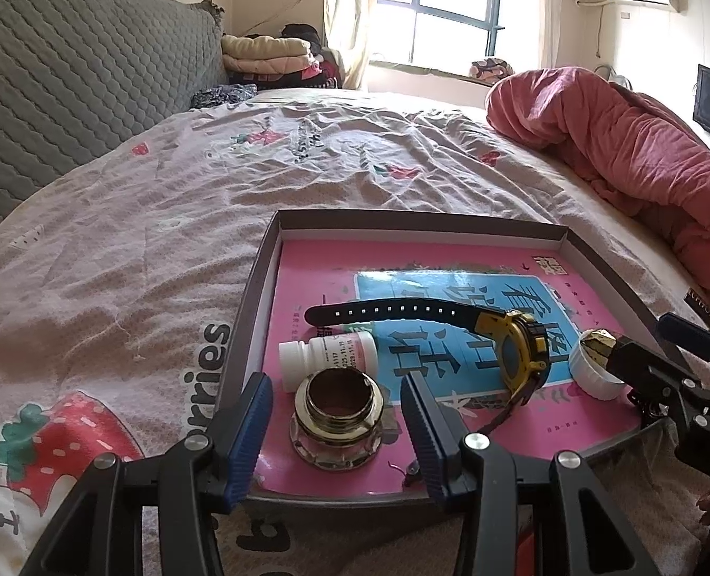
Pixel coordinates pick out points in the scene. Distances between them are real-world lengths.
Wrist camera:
Based on this photo, what's the distance between the spot at pixel [190, 384] and the spot at pixel [443, 559]? Reply in plain English.
Going straight from the spot at pixel [190, 384] to the spot at pixel [443, 559] covers 0.157 m.

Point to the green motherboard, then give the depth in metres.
I can't see the green motherboard here.

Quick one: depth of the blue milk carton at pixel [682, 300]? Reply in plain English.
This image doesn't seem to have a blue milk carton in it.

